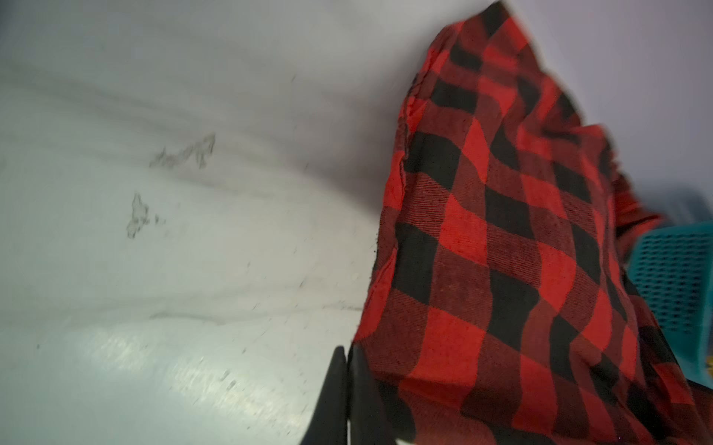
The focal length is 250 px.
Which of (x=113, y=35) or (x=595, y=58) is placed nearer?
(x=113, y=35)

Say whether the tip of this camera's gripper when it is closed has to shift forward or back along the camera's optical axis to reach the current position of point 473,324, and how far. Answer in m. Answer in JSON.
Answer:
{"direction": "forward", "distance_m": 0.092}

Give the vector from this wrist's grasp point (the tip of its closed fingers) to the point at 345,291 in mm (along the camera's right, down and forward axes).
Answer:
(-6, 14, 147)

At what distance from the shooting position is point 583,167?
11.95 inches

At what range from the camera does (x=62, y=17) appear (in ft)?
0.518

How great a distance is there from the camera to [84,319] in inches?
6.41

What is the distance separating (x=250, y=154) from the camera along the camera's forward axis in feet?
0.673

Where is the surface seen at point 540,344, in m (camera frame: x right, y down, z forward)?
(0.158, 0.098, 0.210)

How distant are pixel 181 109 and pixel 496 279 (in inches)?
10.70

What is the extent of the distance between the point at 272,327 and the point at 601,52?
55.9 cm

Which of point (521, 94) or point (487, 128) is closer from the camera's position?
point (487, 128)

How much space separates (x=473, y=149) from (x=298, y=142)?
0.159 meters

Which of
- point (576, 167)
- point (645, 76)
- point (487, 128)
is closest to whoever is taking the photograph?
point (487, 128)

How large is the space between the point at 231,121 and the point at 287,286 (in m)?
0.135

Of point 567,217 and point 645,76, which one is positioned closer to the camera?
point 567,217

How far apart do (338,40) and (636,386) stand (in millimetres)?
435

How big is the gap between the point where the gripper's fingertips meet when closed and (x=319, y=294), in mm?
140

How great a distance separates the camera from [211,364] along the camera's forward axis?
19.4 cm

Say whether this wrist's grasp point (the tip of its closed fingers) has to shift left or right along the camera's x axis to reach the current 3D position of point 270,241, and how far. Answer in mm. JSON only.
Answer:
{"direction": "left", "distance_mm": 69}

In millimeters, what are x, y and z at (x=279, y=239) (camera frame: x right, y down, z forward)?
(-63, 16, 215)

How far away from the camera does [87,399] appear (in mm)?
164

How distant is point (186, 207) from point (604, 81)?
596 mm

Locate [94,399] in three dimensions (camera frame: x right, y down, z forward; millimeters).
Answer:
(-171, 112, 165)

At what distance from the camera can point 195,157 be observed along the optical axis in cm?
18.9

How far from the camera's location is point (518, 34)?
0.332m

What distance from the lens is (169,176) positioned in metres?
0.182

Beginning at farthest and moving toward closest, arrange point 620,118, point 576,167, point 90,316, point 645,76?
point 620,118 > point 645,76 > point 576,167 > point 90,316
